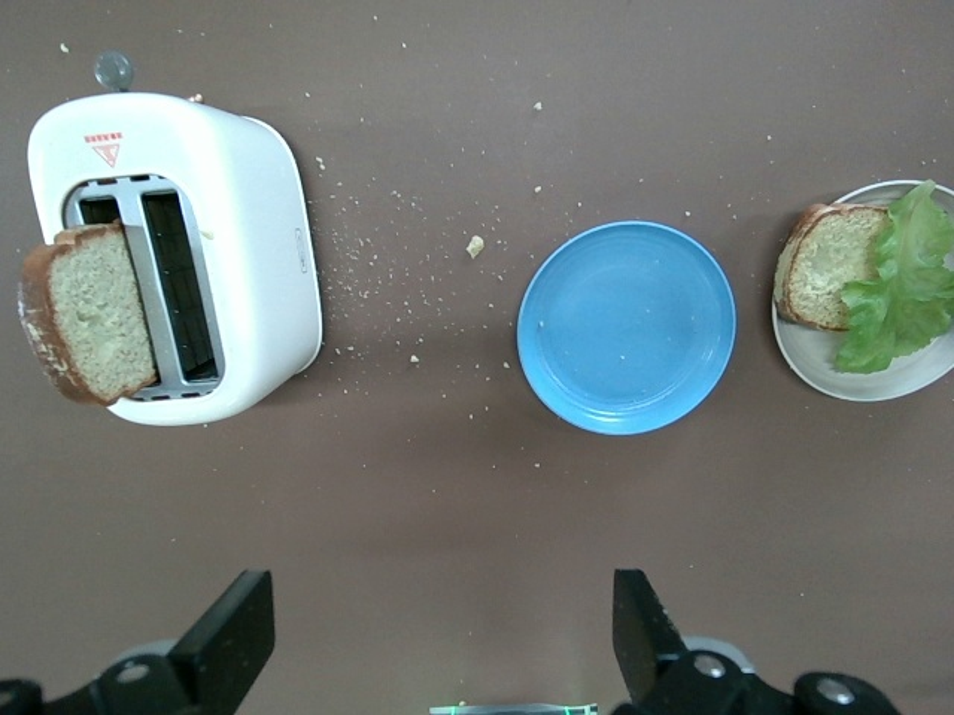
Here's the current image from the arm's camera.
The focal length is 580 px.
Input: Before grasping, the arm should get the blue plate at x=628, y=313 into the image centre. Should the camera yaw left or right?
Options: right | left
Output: right
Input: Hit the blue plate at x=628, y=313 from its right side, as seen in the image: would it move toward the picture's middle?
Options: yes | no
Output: yes
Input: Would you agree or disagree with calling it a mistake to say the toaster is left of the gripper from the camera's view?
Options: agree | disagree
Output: disagree
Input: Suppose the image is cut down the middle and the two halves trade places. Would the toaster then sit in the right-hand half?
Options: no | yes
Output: yes
